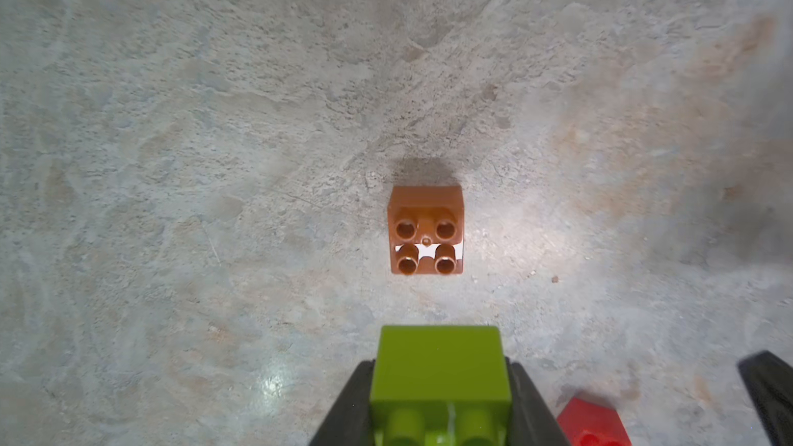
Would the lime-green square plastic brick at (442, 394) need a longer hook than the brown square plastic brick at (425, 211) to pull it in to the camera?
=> no
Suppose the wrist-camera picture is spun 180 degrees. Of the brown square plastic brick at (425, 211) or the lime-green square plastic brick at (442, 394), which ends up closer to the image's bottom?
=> the brown square plastic brick
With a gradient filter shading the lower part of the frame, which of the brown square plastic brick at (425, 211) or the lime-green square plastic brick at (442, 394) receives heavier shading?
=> the lime-green square plastic brick
